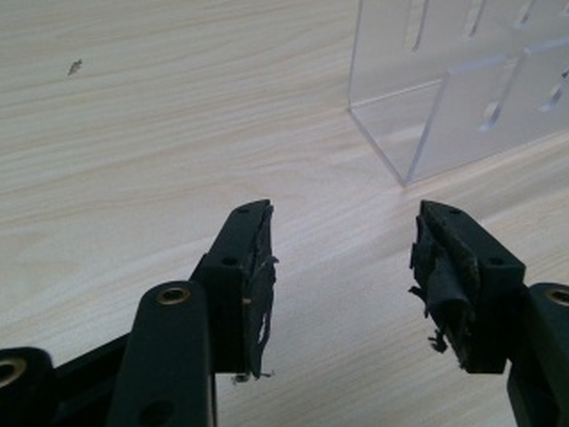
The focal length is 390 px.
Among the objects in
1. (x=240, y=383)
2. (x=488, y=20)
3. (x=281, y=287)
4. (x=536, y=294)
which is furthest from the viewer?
(x=488, y=20)

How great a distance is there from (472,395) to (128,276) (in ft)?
0.478

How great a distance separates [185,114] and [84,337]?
0.128 meters

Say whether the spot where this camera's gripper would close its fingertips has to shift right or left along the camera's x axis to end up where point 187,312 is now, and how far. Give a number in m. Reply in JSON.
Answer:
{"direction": "left", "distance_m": 0.035}

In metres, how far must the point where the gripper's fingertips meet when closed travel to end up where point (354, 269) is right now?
0.060

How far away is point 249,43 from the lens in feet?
0.870

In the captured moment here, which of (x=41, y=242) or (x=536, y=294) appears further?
(x=41, y=242)

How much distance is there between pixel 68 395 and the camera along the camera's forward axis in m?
0.065

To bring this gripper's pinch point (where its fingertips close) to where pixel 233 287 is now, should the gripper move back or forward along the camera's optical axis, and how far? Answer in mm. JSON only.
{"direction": "back", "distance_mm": 36}

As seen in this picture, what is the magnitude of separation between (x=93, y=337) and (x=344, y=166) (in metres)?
0.137

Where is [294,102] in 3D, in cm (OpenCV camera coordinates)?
(0.6, -6.6, 23.1)

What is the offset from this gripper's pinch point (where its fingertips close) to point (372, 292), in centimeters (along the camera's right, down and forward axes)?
(2.0, 2.6, 5.0)

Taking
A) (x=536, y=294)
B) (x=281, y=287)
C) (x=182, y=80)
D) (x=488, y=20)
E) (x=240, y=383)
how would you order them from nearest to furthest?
(x=536, y=294), (x=240, y=383), (x=281, y=287), (x=488, y=20), (x=182, y=80)

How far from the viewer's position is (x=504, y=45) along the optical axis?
22.8cm

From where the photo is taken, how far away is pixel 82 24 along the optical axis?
0.919 feet

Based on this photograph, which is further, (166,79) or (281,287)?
(166,79)

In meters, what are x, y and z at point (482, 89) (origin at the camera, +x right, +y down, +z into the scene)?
(0.080, -0.050, 0.150)

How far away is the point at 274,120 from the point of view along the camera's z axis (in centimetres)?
22.3

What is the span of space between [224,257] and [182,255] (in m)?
0.101

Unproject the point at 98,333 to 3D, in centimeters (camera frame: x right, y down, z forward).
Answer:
(-7.3, 4.7, 15.7)

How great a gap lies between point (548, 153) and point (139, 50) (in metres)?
0.260

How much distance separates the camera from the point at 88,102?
0.767 feet

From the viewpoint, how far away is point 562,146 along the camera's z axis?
0.207 meters

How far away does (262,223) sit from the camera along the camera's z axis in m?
0.097

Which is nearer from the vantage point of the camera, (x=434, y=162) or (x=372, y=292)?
(x=372, y=292)

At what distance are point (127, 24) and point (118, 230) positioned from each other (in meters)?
0.175

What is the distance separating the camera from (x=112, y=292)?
0.546 ft
